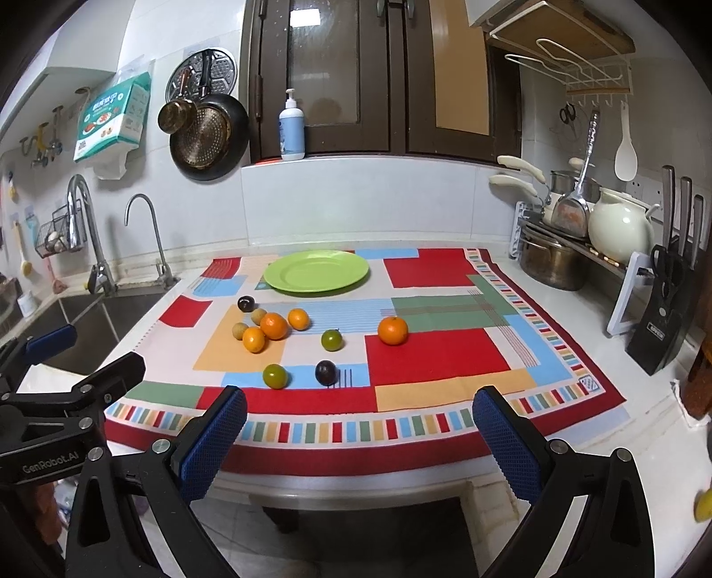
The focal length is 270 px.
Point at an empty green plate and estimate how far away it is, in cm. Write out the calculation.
Location: (316, 271)
Opposite edges: (263, 272), (369, 272)
Size in pixels = 369 - 263 = 106 px
True size: about 22.4 cm
Depth = focal length * true size / size in pixels = 270 * 22.4 / 106 = 57.1 cm
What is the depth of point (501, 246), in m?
0.683
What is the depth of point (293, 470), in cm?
20.9
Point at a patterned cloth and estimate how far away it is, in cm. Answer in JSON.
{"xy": [440, 360], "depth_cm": 34.0}
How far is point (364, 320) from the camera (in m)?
0.426
